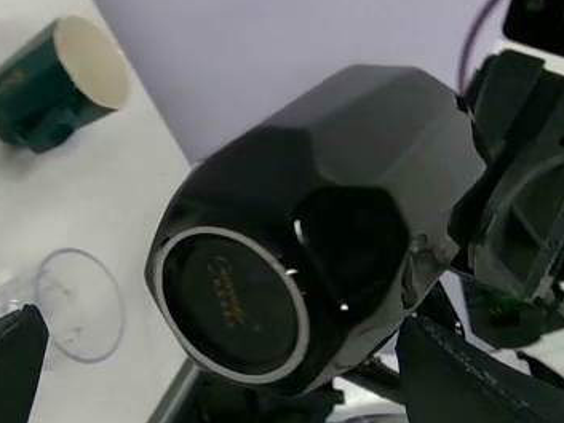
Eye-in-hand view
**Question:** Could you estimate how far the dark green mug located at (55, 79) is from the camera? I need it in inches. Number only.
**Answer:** 18.7

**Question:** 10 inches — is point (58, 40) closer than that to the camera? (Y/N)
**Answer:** N

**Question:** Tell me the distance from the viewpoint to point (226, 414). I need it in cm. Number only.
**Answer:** 61.1

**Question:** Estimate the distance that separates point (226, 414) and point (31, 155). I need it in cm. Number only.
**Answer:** 31.1

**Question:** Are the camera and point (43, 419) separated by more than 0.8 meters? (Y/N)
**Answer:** N

